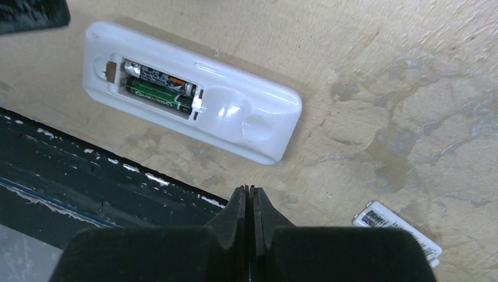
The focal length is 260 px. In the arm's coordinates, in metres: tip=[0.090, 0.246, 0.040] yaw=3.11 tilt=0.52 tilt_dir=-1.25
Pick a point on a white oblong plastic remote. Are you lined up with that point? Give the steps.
White oblong plastic remote: pixel (235, 111)
Spot straight below the gripper: (259, 168)
Offset right in the image ≈ -0.009 m
Offset up in the image ≈ 0.044 m
Image right, in the arm's axes = (cos(yaw), sin(yaw)) = (cos(3.11), sin(3.11)) = (-1.000, 0.032)
Image up, in the arm's axes = (-sin(yaw), cos(yaw)) = (-0.032, -1.000)
Move = offset right × image right + offset up × image up = -0.009 × (-1.000, 0.032) + 0.044 × (-0.032, -1.000) = (0.008, -0.044) m
Target = tip + move = (0.090, 0.246) + (0.008, -0.044) = (0.098, 0.202) m
Distance to move = √(0.008² + (-0.044)²) = 0.045 m
Lined up (within 0.02 m)? 0.045 ≥ 0.02, so no
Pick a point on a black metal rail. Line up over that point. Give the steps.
Black metal rail: pixel (88, 170)
Spot straight below the gripper: (259, 168)
Offset right in the image ≈ -0.134 m
Offset up in the image ≈ -0.011 m
Image right, in the arm's axes = (cos(yaw), sin(yaw)) = (cos(3.11), sin(3.11)) = (-1.000, 0.032)
Image up, in the arm's axes = (-sin(yaw), cos(yaw)) = (-0.032, -1.000)
Move = offset right × image right + offset up × image up = -0.134 × (-1.000, 0.032) + (-0.011) × (-0.032, -1.000) = (0.134, 0.007) m
Target = tip + move = (0.090, 0.246) + (0.134, 0.007) = (0.224, 0.253) m
Distance to move = √(0.134² + 0.007²) = 0.134 m
Already lined up (within 0.02 m)? 0.134 ≥ 0.02, so no
